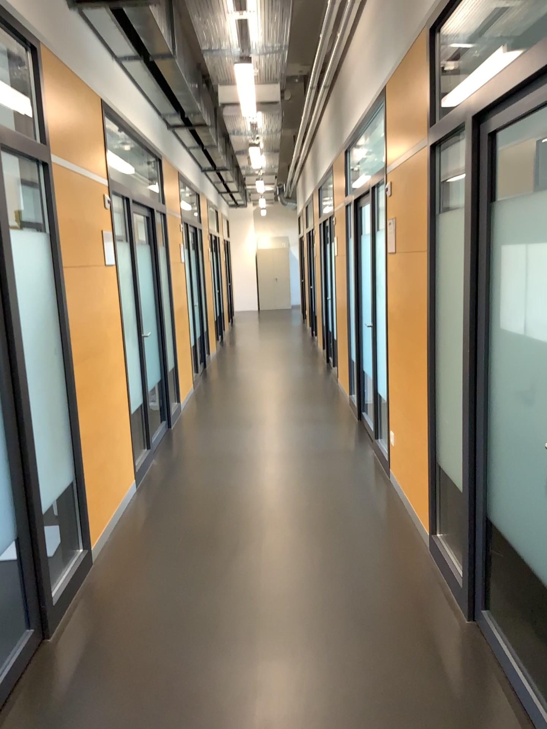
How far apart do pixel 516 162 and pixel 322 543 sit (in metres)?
2.31

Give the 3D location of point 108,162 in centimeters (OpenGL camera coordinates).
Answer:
(-106, 126, -394)

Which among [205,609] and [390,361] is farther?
[390,361]

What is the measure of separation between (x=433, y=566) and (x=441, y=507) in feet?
1.17

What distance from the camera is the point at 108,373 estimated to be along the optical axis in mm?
3727

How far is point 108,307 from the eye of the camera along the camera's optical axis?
12.3ft

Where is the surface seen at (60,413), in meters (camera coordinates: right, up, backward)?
(-1.04, -0.28, -2.97)

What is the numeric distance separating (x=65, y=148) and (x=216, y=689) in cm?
257

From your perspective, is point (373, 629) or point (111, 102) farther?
point (111, 102)

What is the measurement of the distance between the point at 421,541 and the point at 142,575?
151 centimetres

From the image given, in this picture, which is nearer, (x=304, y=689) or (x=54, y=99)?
(x=304, y=689)

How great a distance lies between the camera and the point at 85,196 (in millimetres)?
3320

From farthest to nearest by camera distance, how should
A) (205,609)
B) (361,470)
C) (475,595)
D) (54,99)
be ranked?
(361,470) → (54,99) → (205,609) → (475,595)

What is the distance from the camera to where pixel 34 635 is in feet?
8.25

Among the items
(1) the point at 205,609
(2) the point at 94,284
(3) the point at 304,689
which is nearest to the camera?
(3) the point at 304,689

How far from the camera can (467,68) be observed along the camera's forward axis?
326 cm

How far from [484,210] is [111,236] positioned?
2478 mm

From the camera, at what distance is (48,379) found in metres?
2.82

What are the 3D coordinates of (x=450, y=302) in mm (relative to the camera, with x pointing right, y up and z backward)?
(786, 241, -2688)

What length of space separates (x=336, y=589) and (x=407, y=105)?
249cm

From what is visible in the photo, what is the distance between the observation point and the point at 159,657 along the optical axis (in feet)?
8.04

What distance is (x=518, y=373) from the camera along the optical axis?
83.7 inches

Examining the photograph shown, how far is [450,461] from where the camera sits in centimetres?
282
